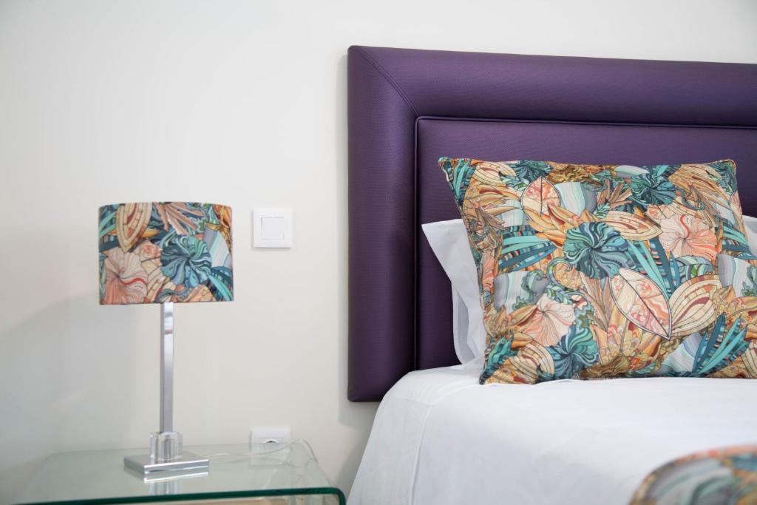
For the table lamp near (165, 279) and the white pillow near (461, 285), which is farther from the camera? the white pillow
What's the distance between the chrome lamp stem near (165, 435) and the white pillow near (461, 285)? 2.2 feet
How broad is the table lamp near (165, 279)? 0.8 feet
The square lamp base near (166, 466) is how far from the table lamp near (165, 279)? 1.1 feet
